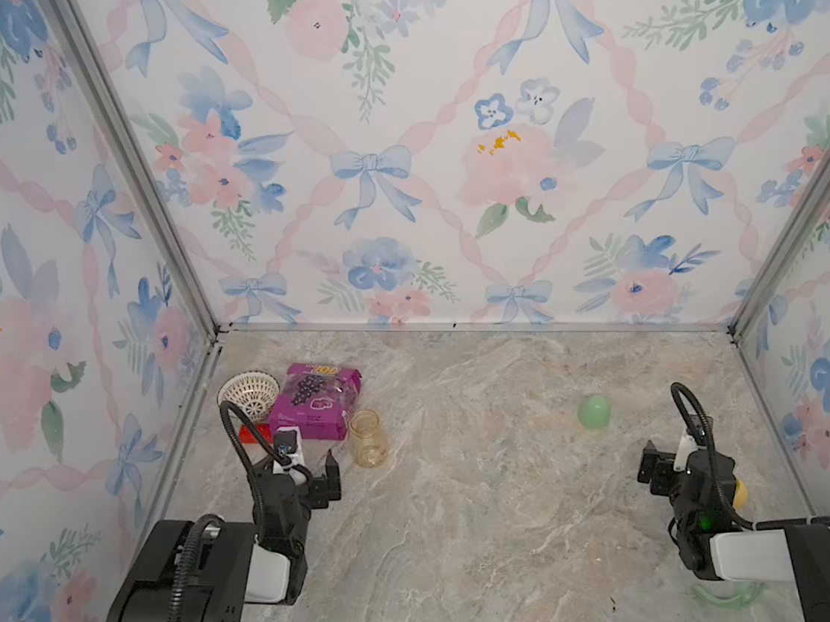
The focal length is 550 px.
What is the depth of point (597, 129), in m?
0.937
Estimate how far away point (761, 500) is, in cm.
98.1
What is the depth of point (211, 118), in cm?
91.7
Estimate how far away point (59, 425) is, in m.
0.774
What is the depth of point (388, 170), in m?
0.996
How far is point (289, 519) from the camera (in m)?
0.734
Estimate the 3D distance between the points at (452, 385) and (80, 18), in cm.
82.7
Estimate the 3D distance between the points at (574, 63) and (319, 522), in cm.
84.9
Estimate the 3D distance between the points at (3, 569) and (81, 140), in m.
0.616
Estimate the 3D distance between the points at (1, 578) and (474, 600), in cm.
62.4
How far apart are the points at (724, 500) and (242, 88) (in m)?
0.934
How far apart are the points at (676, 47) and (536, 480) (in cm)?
72.6
